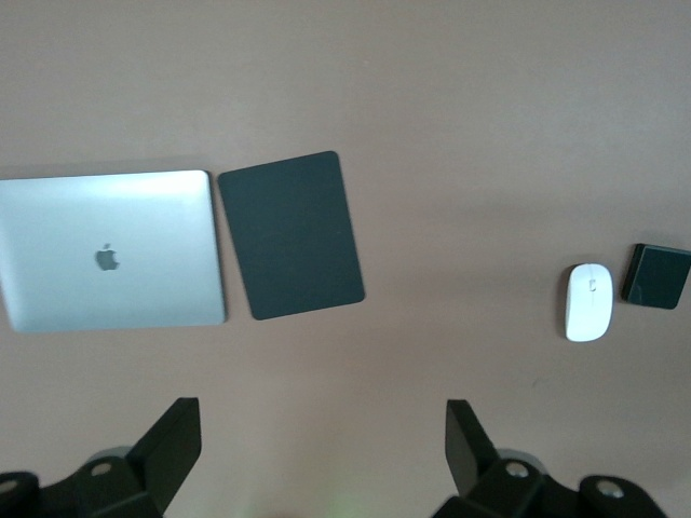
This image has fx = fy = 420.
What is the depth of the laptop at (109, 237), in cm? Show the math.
Actual span ≈ 21.1 cm
Edge pixels: (106, 175), (114, 328)
Span in the image = √((114 − 106)² + (328 − 175)²) = 153 px
Distance from the camera = focal length × actual span / span in the image = 420 × 21.1 / 153 = 57.9 cm
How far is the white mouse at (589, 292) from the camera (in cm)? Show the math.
Actual span ≈ 11.0 cm
Edge pixels: (589, 263), (589, 340)
Span in the image = 340 − 263 = 77 px
Distance from the camera = focal length × actual span / span in the image = 420 × 11.0 / 77 = 60.0 cm
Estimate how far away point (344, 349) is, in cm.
60.4
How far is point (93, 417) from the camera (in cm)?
62.7
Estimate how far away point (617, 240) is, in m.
0.571
